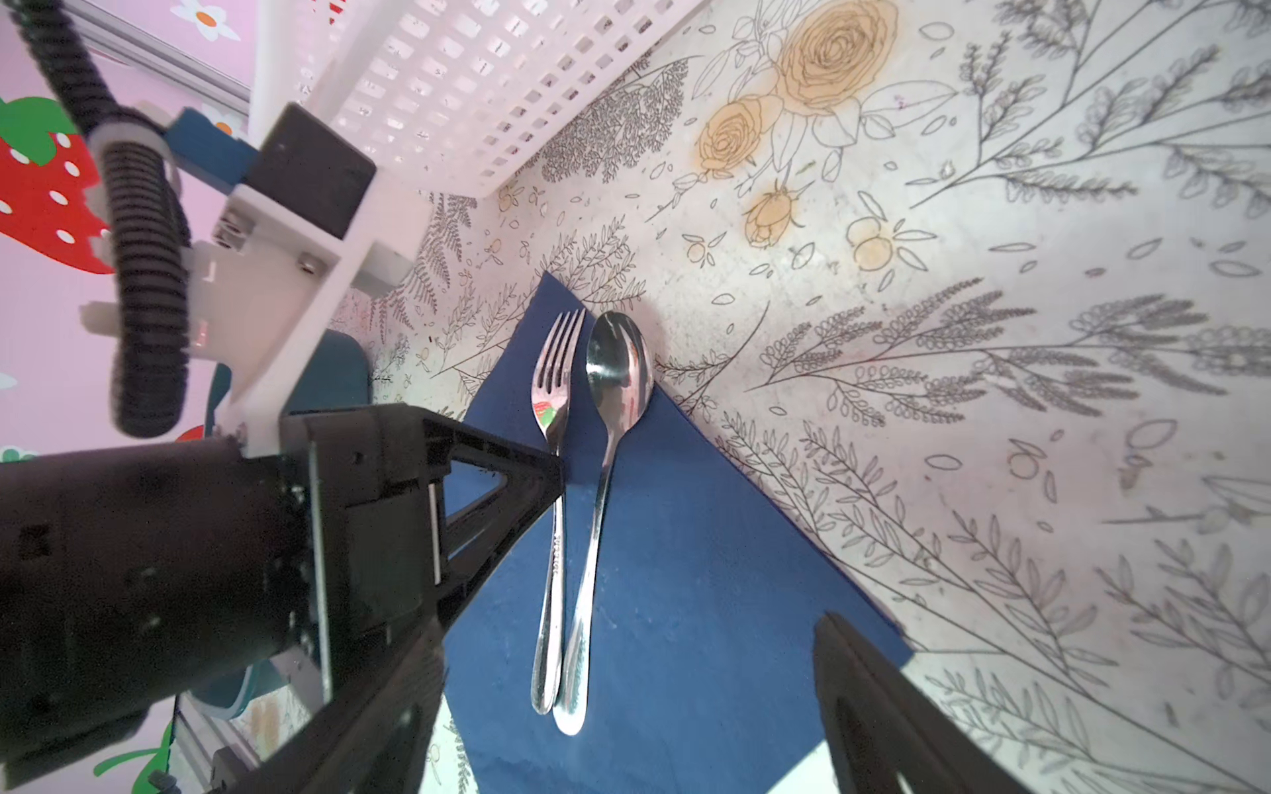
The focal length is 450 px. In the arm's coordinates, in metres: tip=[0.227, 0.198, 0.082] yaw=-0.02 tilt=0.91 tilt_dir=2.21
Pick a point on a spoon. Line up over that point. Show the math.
Spoon: at (616, 370)
Spot straight below the gripper: (751, 586)
Offset right in the picture ≈ -0.047 m
Offset up in the picture ≈ 0.074 m
Picture right, in the arm's axes = (cos(yaw), sin(yaw)) = (cos(-0.02), sin(-0.02)) = (1.000, -0.020)
Picture up, in the arm's axes = (-sin(yaw), cos(yaw)) = (0.020, 1.000)
Move = offset right × picture right + offset up × picture up = -0.047 × (1.000, -0.020) + 0.074 × (0.020, 1.000) = (-0.046, 0.075) m
Target = tip + move = (0.227, 0.198) + (-0.046, 0.075) = (0.181, 0.273) m
Distance to move = √((-0.046)² + 0.075²) = 0.088 m
Lined up before the move (within 0.02 m)? 0.088 ≥ 0.02, so no
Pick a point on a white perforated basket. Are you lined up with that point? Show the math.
White perforated basket: at (482, 88)
Spot straight below the gripper: (751, 586)
Offset right in the picture ≈ -0.082 m
Offset up in the picture ≈ 0.183 m
Picture right, in the arm's axes = (cos(yaw), sin(yaw)) = (cos(-0.02), sin(-0.02)) = (1.000, -0.020)
Picture up, in the arm's axes = (-sin(yaw), cos(yaw)) = (0.020, 1.000)
Move = offset right × picture right + offset up × picture up = -0.082 × (1.000, -0.020) + 0.183 × (0.020, 1.000) = (-0.078, 0.185) m
Target = tip + move = (0.227, 0.198) + (-0.078, 0.185) = (0.149, 0.383) m
Distance to move = √((-0.078)² + 0.185²) = 0.201 m
Lined up (within 0.02 m)? 0.201 ≥ 0.02, so no
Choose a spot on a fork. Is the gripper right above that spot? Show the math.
Fork: at (553, 549)
Spot straight below the gripper: (751, 586)
Offset right in the picture ≈ -0.091 m
Offset up in the picture ≈ 0.005 m
Picture right, in the arm's axes = (cos(yaw), sin(yaw)) = (cos(-0.02), sin(-0.02)) = (1.000, -0.020)
Picture up, in the arm's axes = (-sin(yaw), cos(yaw)) = (0.020, 1.000)
Move = offset right × picture right + offset up × picture up = -0.091 × (1.000, -0.020) + 0.005 × (0.020, 1.000) = (-0.091, 0.007) m
Target = tip + move = (0.227, 0.198) + (-0.091, 0.007) = (0.136, 0.205) m
Distance to move = √((-0.091)² + 0.007²) = 0.091 m
Lined up (within 0.02 m)? 0.091 ≥ 0.02, so no
